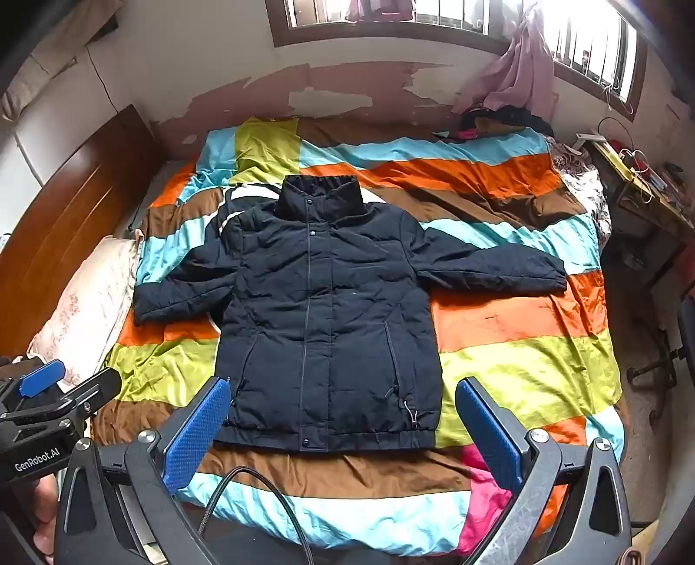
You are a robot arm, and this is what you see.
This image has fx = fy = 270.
Of pixel [367, 513] and pixel [170, 265], the lower depth value goes to pixel [367, 513].
Pixel [322, 100] is farther from the camera than pixel [210, 254] by 207 mm.
Measured from the camera, the closer of pixel [404, 432] and pixel [467, 334] is pixel [404, 432].
From the viewpoint of this photo, pixel [250, 124] is 764 mm away.
Pixel [322, 100] lies at a distance from pixel [467, 334] of about 892 mm.
